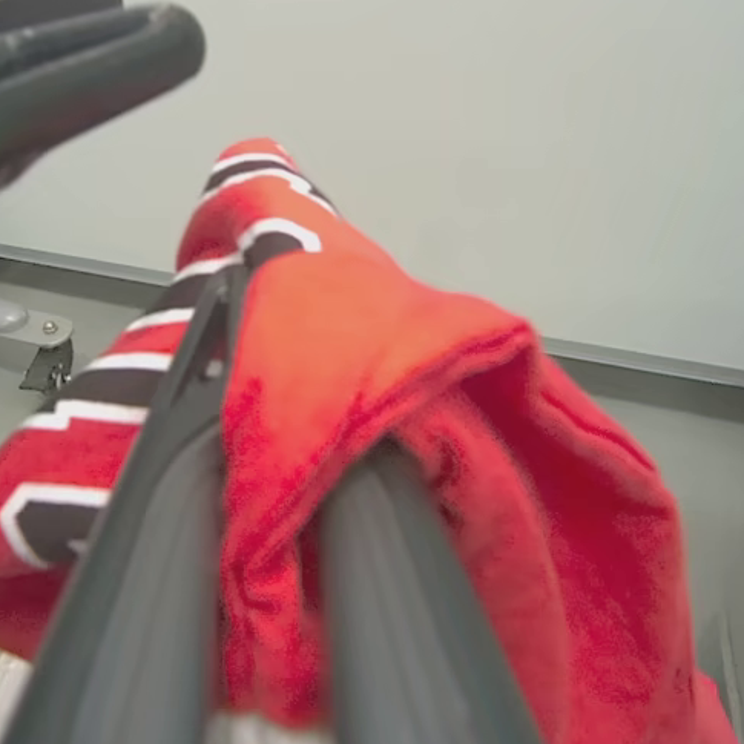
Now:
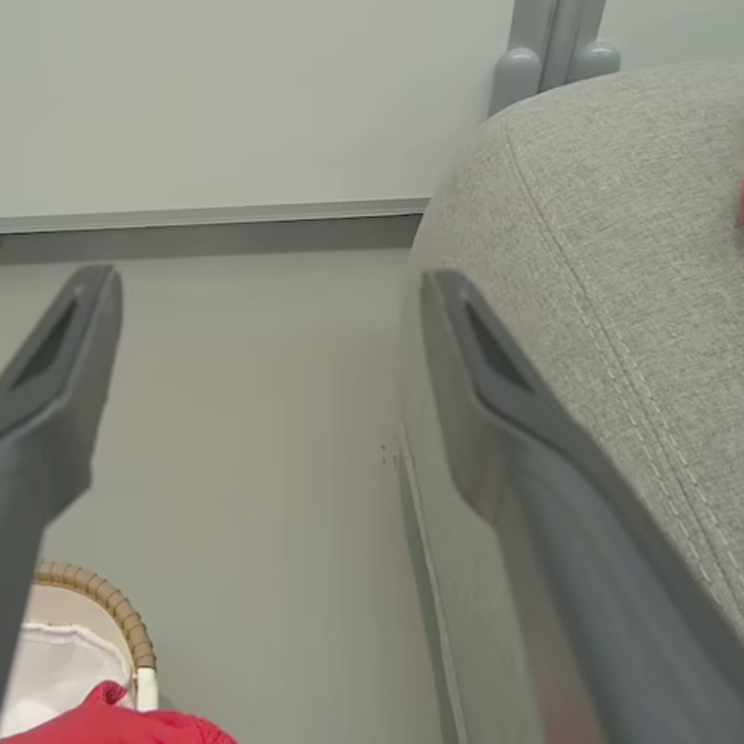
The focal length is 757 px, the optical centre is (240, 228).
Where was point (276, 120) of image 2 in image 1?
[608, 260]
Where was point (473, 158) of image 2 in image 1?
out of view
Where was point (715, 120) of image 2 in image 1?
out of view
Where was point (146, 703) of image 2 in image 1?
out of view
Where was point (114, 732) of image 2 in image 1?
out of view
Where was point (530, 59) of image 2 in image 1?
out of view
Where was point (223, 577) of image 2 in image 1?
out of view
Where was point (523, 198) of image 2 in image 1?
out of view
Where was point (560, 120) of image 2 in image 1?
out of view
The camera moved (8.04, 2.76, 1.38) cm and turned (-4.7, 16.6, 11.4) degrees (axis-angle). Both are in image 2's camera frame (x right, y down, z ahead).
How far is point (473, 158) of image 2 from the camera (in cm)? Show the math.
Match in image 1: out of view, so can't triangulate
Depth by eye: about 40.0 cm
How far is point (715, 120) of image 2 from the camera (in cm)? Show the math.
Match in image 1: out of view, so can't triangulate
Depth by eye: about 33.0 cm
